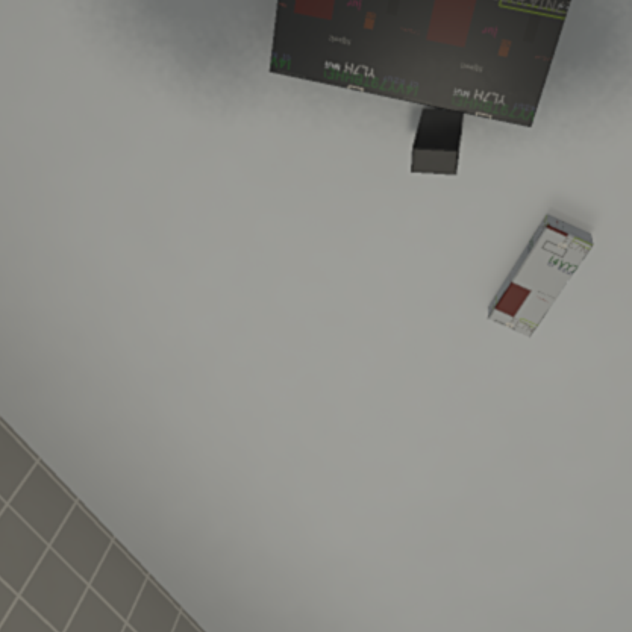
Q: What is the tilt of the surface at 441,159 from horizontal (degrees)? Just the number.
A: 0
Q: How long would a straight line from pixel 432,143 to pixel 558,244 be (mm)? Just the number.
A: 93
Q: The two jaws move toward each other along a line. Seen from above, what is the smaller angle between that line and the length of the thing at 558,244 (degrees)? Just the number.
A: 72
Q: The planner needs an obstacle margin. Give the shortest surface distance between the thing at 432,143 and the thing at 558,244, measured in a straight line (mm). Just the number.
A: 59
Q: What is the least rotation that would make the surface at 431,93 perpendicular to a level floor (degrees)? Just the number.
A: 90
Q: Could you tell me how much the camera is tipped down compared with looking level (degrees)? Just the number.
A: 56
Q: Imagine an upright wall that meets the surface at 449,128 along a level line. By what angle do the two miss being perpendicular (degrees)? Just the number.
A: 90
